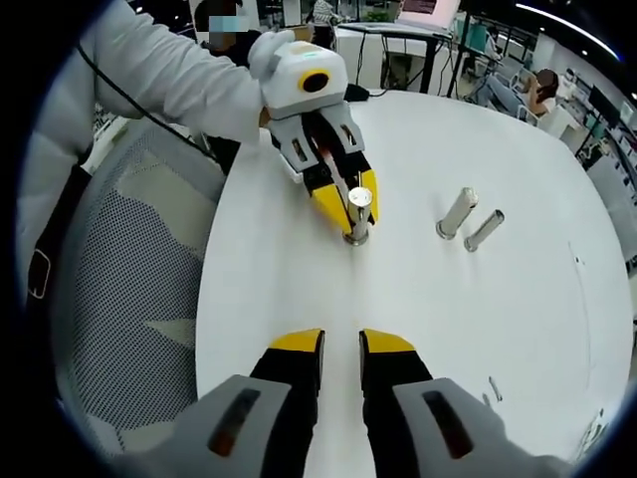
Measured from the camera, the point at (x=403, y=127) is 31.5 centimeters away.
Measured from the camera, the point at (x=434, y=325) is 16.7 centimeters away.
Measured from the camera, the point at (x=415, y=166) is 26.5 centimeters away.
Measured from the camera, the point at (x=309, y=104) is 16.2 centimeters away.
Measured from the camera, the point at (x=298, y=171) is 17.6 centimeters away.
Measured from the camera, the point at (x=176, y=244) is 20.9 centimeters away.
